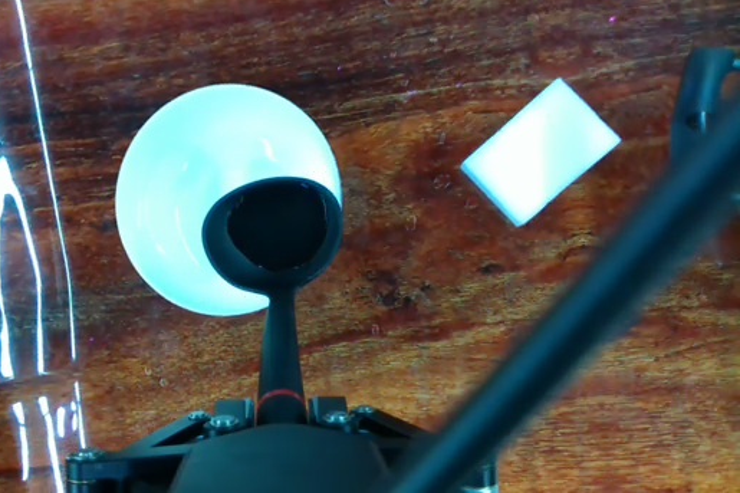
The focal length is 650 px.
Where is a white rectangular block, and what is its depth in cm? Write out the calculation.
Location: (556, 138)
Opposite edges: (490, 198), (589, 109)
Size in pixels = √((589 − 490)² + (198 − 109)²) = 133 px
Actual size ≈ 10.3 cm
Depth = focal length × actual size / size in pixels = 650 × 10.3 / 133 = 50.3 cm
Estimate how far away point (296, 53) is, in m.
0.589
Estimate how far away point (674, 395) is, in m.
0.528
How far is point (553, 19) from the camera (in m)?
0.551
